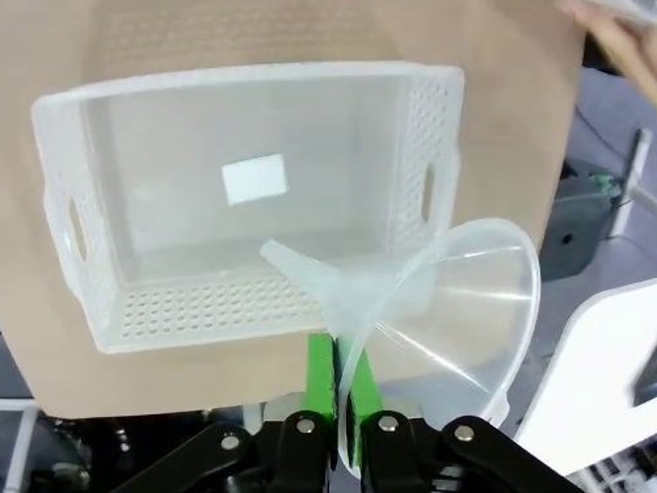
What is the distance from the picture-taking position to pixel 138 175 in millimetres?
364

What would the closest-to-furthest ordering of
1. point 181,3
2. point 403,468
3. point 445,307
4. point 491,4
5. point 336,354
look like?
point 403,468
point 336,354
point 445,307
point 181,3
point 491,4

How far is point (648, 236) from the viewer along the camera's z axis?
1.682 meters

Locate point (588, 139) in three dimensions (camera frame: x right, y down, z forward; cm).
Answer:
(87.7, -35.8, 141.4)

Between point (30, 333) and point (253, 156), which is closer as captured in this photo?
point (253, 156)

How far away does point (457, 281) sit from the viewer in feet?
0.558

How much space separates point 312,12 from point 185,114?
125 mm

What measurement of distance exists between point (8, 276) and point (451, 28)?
0.454 meters

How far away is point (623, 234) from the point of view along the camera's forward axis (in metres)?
1.634

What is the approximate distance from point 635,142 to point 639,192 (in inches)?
7.54

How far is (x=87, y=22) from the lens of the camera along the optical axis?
292 mm

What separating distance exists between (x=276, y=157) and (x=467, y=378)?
26.3 cm

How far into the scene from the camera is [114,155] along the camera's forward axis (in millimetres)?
350

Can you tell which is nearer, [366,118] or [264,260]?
[366,118]

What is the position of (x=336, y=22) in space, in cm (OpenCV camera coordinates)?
(0.6, -17.1, 33.7)

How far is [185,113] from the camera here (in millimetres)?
348

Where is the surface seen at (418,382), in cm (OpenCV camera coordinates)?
(3.5, 5.2, 17.5)

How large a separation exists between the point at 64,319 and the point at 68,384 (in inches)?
3.76

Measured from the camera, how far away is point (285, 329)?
38.5 cm

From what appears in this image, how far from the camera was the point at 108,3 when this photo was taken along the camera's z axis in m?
0.289

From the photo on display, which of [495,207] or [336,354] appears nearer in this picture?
[336,354]

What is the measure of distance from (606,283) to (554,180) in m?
1.558

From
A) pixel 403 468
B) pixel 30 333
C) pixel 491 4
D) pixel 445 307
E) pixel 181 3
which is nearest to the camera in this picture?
pixel 403 468
